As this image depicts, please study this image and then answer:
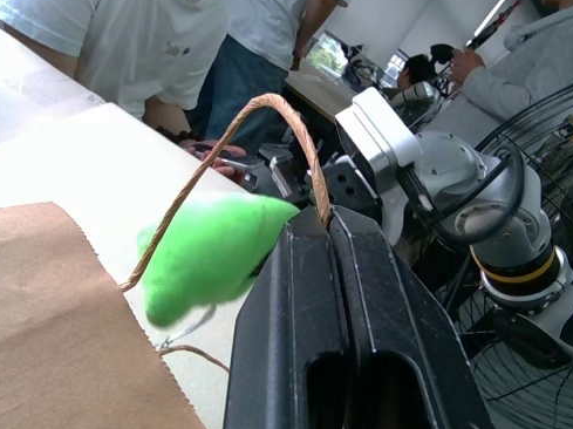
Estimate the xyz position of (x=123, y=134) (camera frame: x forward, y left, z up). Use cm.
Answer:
(60.4, 21.3, 10.5)

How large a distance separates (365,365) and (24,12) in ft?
2.580

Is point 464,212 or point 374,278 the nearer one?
point 374,278

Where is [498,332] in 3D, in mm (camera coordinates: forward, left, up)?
(420, -193, -107)

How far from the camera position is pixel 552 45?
1.049 m

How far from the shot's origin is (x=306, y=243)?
76 mm

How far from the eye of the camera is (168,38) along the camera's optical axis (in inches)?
32.50

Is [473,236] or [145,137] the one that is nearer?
[473,236]

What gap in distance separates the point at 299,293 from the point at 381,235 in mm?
21

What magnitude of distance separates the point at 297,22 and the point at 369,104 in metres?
1.128

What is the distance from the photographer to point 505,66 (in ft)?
3.698

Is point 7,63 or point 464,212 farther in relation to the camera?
point 7,63

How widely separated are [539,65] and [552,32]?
0.302 ft

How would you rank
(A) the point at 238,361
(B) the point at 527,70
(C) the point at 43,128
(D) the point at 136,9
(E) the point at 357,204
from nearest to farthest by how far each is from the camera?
(A) the point at 238,361, (E) the point at 357,204, (C) the point at 43,128, (D) the point at 136,9, (B) the point at 527,70

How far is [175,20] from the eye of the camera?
2.660 feet

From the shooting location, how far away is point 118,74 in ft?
2.619

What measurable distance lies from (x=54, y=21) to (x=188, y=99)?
33.7 cm

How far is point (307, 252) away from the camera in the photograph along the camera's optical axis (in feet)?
0.241

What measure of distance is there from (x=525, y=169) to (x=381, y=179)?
0.403 ft

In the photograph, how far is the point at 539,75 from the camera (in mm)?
1045

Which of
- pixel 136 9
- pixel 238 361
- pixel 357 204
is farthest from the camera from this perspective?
pixel 136 9

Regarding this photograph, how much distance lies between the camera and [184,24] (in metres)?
0.832

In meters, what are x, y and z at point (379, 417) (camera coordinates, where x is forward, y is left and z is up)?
(0.064, -0.013, -0.028)
